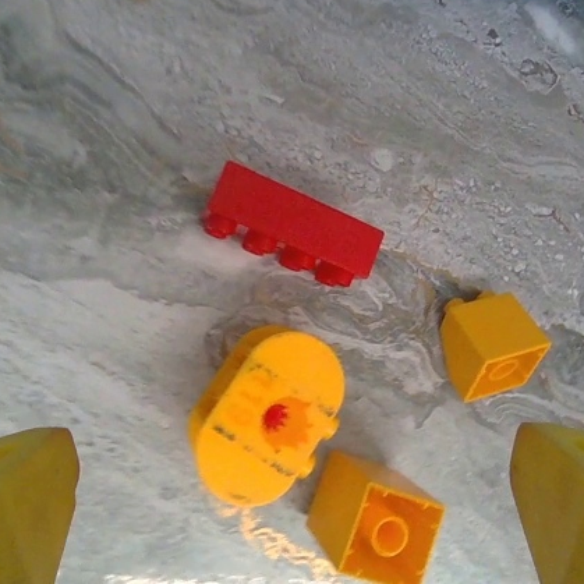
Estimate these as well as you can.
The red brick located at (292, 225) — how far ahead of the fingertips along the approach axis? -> Approx. 11.0 centimeters.
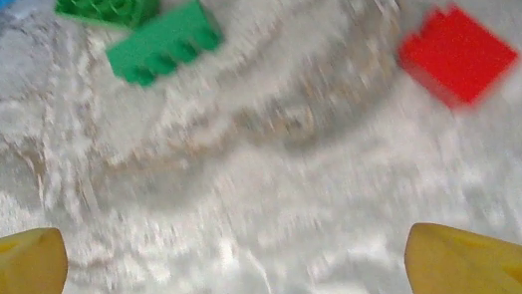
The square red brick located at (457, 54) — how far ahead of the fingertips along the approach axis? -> Approx. 10.2 centimeters.
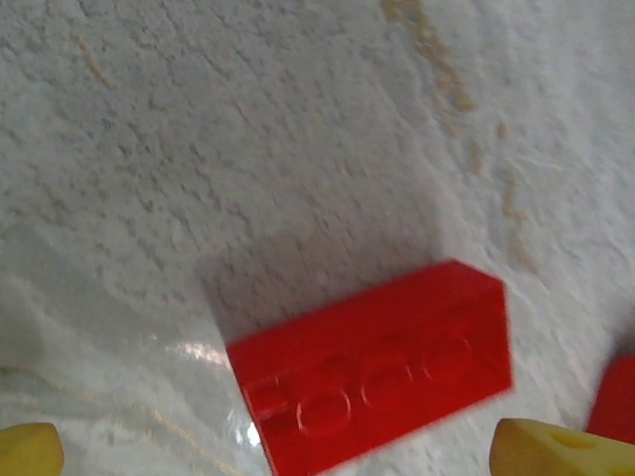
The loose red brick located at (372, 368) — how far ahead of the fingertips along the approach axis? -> Approx. 1.6 centimeters.
